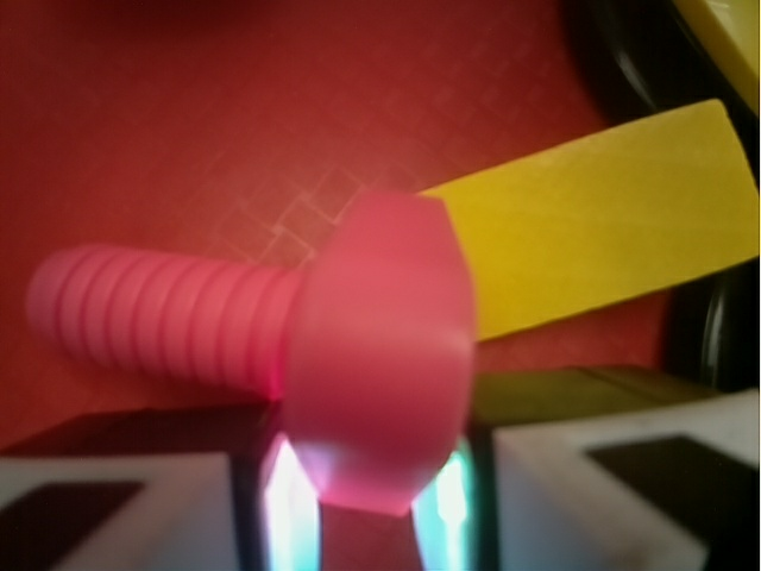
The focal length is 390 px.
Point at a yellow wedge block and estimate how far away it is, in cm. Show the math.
Position in the image: (640, 207)
Endpoints: (574, 142), (626, 299)
Size in the image = √((626 − 574)² + (299 − 142)²) = 165 px
True size ≈ 2.9 cm
Distance = focal length × true size / size in the image = 390 × 2.9 / 165 = 6.9 cm
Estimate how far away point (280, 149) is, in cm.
7.7
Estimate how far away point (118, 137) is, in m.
0.071
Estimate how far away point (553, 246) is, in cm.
6.8
